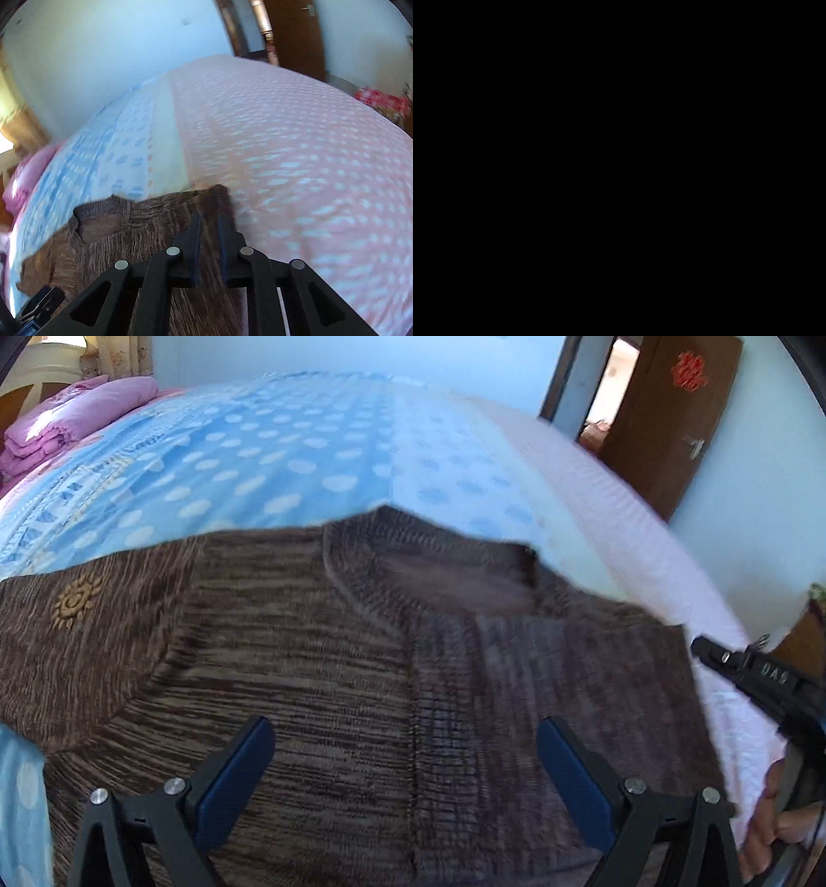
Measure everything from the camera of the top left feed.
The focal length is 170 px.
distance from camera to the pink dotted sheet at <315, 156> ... 176 millimetres
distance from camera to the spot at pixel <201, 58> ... 966 millimetres
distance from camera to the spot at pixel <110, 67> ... 1517 millimetres
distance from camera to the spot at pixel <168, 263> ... 65 millimetres
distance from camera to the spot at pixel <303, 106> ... 254 millimetres
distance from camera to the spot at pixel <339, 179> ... 143 millimetres
